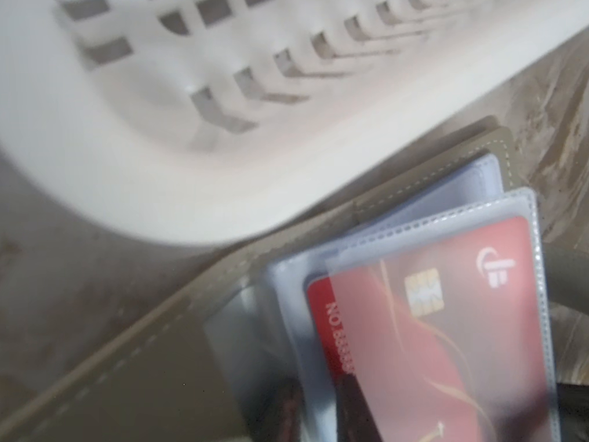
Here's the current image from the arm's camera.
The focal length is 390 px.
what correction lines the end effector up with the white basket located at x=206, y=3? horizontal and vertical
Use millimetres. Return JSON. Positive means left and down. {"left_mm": 22, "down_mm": -82}
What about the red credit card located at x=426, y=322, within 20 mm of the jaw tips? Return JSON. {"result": false}
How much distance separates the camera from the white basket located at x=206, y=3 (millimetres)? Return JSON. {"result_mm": 75}
